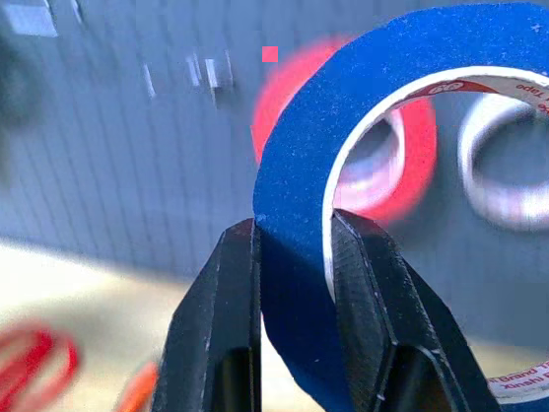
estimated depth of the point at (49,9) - 12.1 in
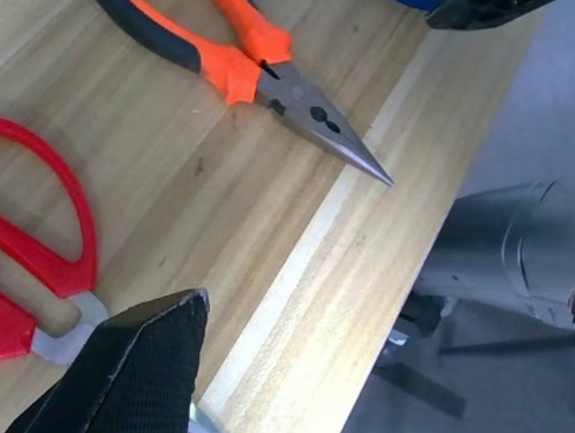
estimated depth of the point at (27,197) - 8.4 in
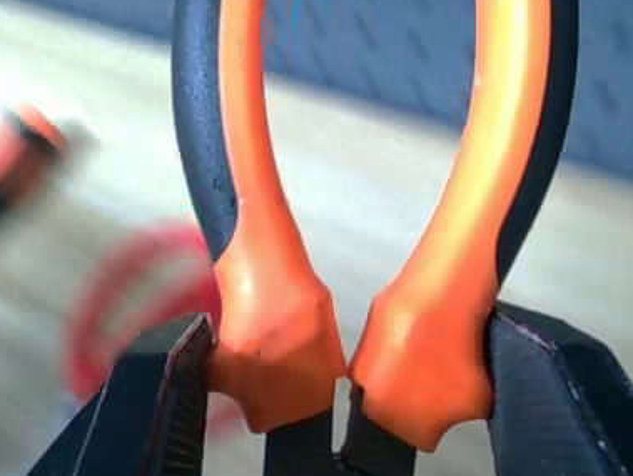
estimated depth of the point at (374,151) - 11.4 in
